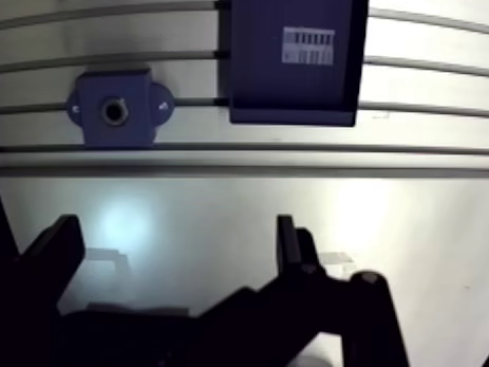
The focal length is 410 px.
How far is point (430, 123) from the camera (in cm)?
42.4
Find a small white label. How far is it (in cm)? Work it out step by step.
Pixel: (308, 42)
Edge pixels: (282, 45), (333, 47)
Apparent size = √((333 − 282)² + (47 − 45)²) = 51 px
Real size ≈ 5.0 cm
Depth = focal length × real size / apparent size = 410 × 5.0 / 51 = 40.2 cm
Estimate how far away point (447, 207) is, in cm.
46.6
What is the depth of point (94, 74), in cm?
37.9
